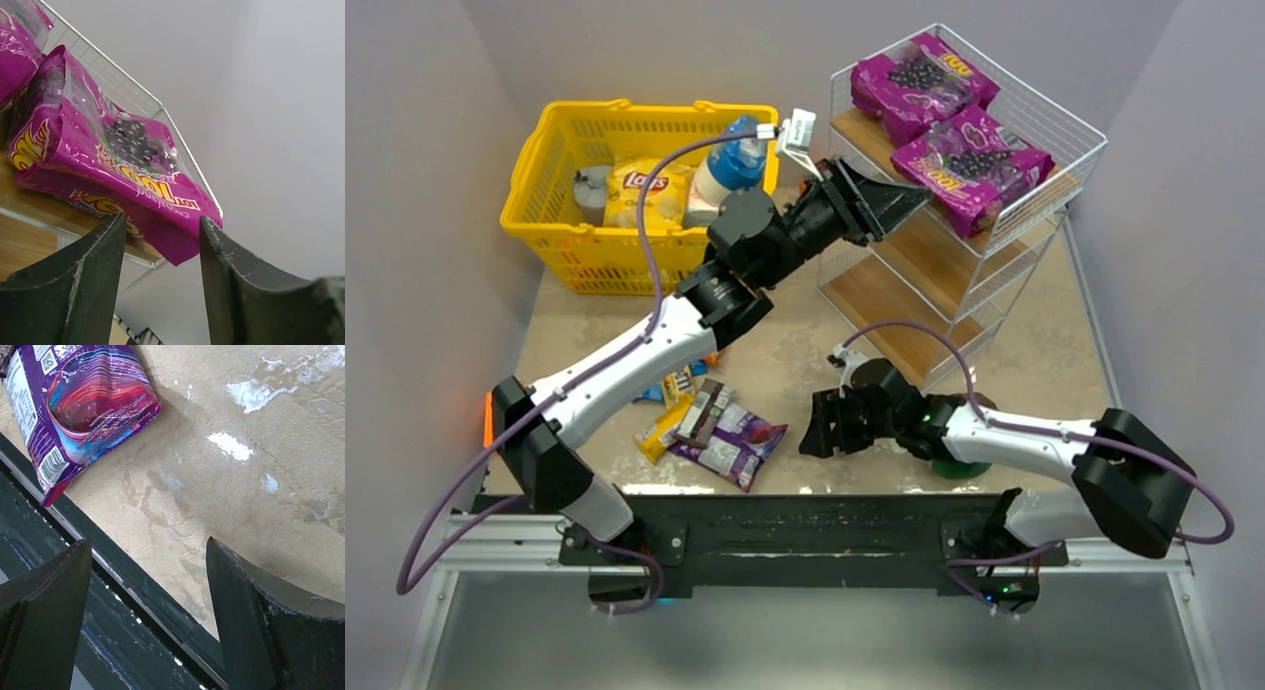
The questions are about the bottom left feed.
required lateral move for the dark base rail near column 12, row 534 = Left.
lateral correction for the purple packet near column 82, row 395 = Left.
